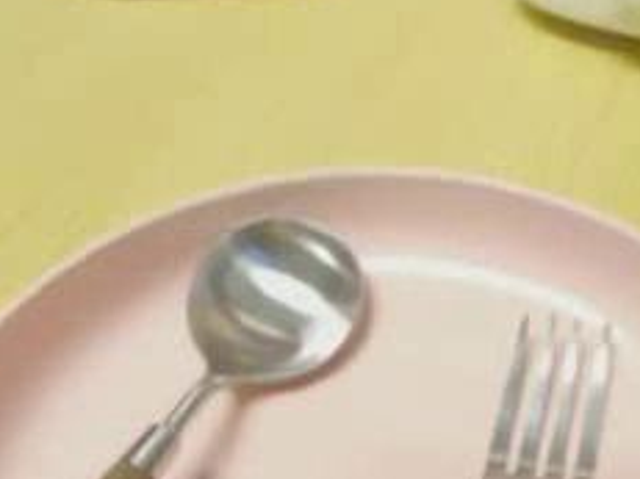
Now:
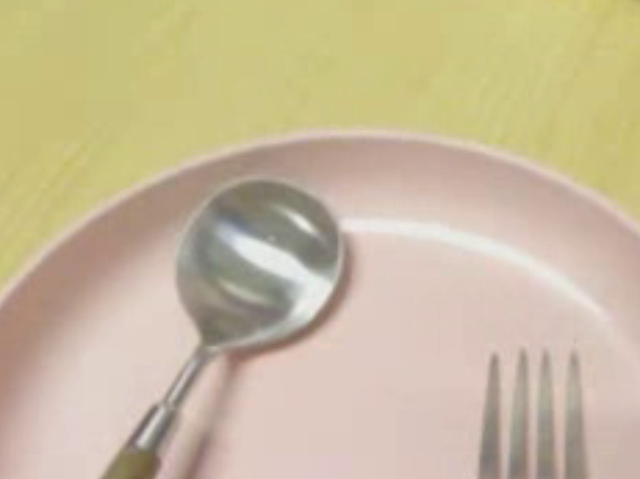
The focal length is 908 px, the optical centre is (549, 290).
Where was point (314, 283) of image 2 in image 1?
[332, 319]
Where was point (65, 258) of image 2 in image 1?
[69, 284]
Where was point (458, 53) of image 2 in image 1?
[469, 116]
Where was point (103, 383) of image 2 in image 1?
[101, 416]
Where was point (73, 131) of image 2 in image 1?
[79, 181]
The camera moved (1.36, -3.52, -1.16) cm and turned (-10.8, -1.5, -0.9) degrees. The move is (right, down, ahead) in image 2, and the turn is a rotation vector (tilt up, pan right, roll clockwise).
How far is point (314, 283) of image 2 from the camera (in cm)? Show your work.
Match in image 1: (332, 319)
Lens distortion: small
Without the rotation = (332, 319) rotated by (10.8, 1.5, 0.9) degrees = (355, 144)
Shift in y = 144 - 283 = -139 px
Pixels from centre = 144 - 290 = -146 px
Depth = (focal length * move down - pixels from centre * move ahead) / shift = (908 * (-3.52) - (-146) * (-1.16)) / (-139) = (-3196.16 - 169.36) / (-139) = -3365.52 / (-139) = 24.2 cm
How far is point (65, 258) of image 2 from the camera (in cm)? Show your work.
Match in image 1: (69, 284)
Lens distortion: too large to triangulate
Estimated depth ~ 23.0 cm
